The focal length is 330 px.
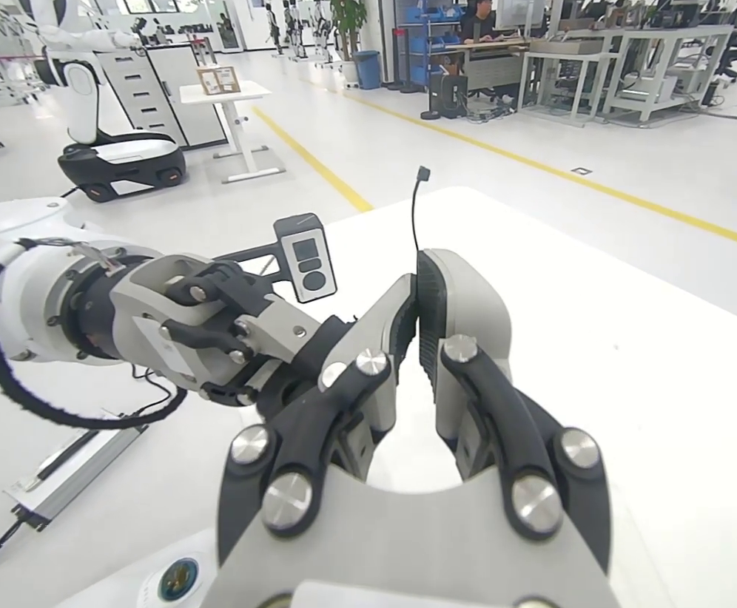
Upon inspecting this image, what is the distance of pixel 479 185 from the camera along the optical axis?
90.02 inches

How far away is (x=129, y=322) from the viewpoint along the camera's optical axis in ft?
0.61

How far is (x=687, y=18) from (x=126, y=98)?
204.66 inches

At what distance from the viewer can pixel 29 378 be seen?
1.44 m

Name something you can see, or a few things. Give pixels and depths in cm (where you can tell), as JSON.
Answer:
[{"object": "thin black zip tie", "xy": [414, 213]}, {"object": "bag", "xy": [73, 453], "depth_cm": 112.1}]

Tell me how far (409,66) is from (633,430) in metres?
5.49

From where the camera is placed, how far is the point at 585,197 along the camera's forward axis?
196.3 cm

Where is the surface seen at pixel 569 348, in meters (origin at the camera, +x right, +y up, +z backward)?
(0.255, -0.056, -0.390)

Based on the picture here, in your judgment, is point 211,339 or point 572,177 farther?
point 572,177

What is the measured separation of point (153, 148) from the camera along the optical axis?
8.493 feet

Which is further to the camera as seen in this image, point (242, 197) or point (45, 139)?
point (45, 139)

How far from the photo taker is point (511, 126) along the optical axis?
3.18m

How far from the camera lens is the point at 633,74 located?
290.3cm

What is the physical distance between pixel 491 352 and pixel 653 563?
0.30 metres

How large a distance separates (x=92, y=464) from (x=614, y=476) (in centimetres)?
131.2

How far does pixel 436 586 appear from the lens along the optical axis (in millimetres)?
54

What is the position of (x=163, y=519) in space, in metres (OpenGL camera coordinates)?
(-0.505, -0.537, -0.999)

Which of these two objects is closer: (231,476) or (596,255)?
(231,476)
